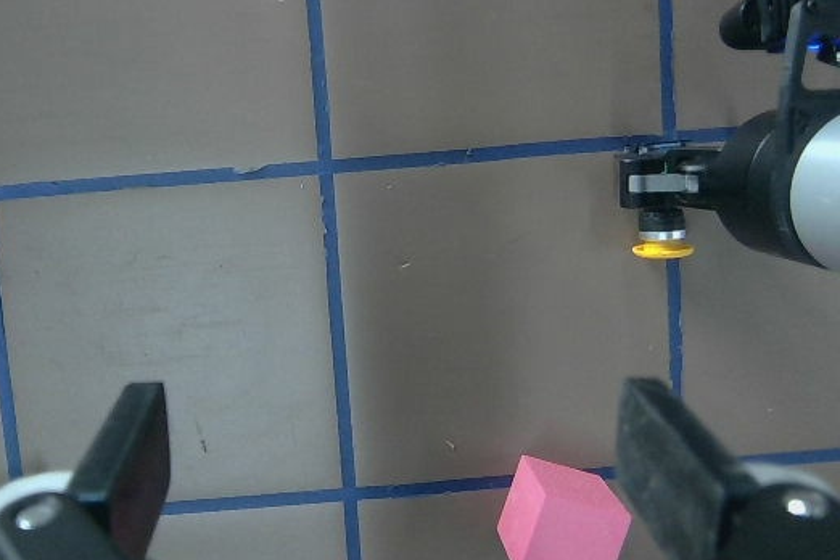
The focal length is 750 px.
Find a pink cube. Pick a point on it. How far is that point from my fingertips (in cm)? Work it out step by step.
Where the fingertips would meet: pixel (392, 396), depth ≈ 15.9 cm
Pink cube: pixel (562, 525), depth ≈ 47.6 cm
Ahead = object depth − fingertip depth = 47.6 − 15.9 = 31.7 cm
Right of the fingertips ≈ 13.1 cm
Down from the fingertips ≈ 15.9 cm
Total distance = √(ahead² + right² + down²) = √(31.7² + 13.1² + 15.9²) = 37.8 cm
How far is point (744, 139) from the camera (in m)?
0.368
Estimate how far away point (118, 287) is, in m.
0.528
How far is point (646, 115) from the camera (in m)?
0.517
